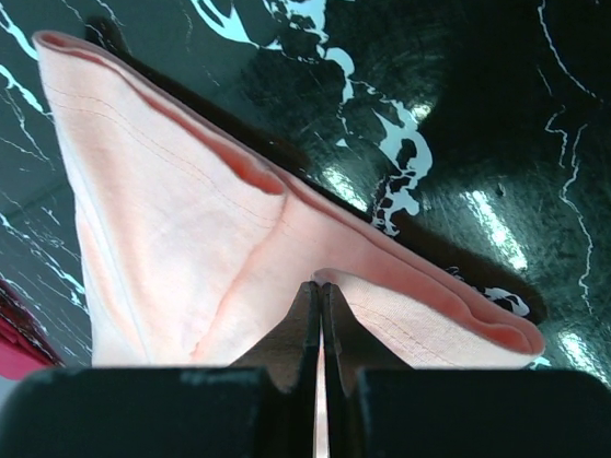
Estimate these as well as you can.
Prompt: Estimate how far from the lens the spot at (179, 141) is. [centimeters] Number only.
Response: 17.5

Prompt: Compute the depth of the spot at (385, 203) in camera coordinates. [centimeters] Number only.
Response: 15.6

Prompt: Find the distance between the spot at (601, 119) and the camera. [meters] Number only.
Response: 0.106

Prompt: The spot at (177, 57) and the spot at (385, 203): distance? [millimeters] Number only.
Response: 95

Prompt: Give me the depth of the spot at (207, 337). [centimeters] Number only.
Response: 28.4

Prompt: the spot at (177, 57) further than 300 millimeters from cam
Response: no

